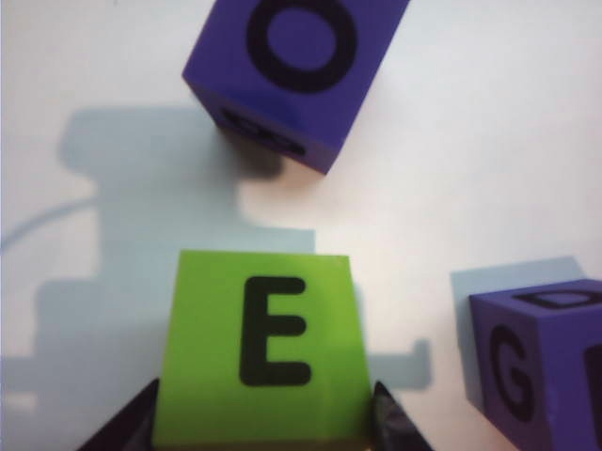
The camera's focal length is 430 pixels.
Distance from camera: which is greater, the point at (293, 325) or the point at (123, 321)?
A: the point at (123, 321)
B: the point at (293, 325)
A: the point at (123, 321)

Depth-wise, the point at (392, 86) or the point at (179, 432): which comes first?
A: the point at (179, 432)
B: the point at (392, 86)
A: the point at (179, 432)

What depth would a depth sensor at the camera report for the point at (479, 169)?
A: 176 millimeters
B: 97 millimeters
A: 176 millimeters

